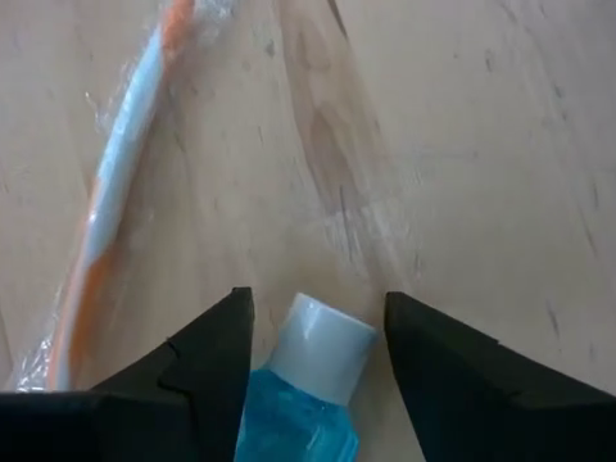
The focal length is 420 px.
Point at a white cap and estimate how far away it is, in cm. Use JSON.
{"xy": [317, 361], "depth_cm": 10.2}
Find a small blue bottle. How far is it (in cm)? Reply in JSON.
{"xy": [297, 427], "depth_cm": 10.2}
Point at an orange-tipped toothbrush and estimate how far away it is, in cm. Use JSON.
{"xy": [134, 117], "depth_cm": 11.5}
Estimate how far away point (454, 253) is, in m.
0.115
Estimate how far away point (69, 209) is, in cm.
11.9
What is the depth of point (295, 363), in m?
0.103
